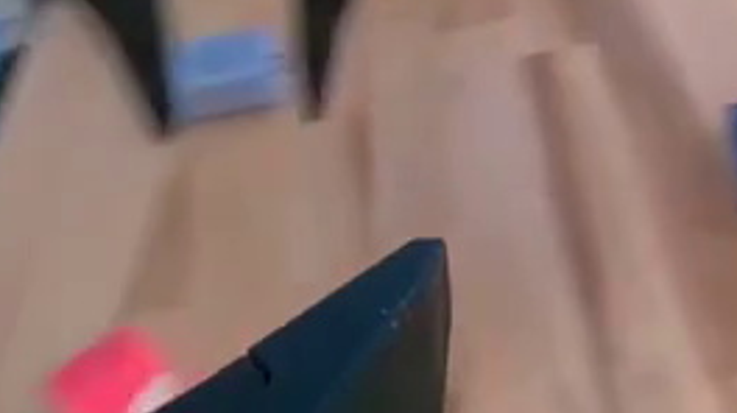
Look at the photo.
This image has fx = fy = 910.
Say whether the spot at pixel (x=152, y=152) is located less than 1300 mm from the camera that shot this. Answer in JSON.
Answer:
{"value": true}
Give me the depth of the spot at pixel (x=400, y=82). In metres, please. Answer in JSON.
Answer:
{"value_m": 0.534}
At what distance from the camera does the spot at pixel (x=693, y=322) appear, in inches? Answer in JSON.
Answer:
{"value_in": 14.9}
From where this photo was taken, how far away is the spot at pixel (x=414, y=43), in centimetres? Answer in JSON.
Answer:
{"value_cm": 55.5}
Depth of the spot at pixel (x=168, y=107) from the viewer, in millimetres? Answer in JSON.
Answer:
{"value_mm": 404}
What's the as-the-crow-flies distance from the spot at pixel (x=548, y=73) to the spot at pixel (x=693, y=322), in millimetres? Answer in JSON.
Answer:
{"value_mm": 184}
